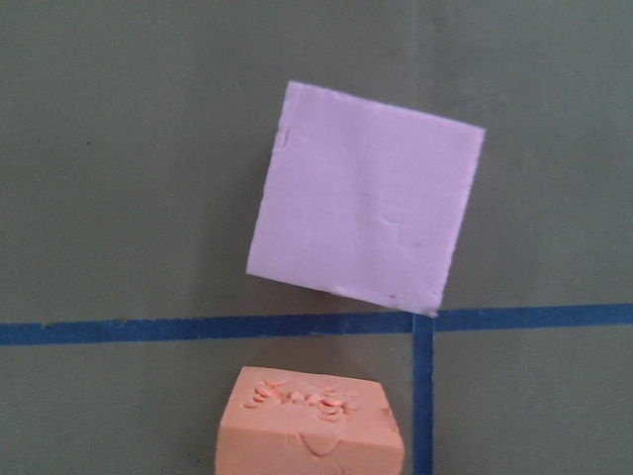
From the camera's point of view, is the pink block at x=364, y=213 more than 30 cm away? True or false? false
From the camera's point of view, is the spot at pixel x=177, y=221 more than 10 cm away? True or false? true
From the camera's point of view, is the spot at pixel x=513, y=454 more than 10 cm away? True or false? true
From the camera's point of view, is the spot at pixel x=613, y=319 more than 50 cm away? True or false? false
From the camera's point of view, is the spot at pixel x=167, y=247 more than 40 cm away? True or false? false
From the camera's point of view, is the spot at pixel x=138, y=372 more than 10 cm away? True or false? true
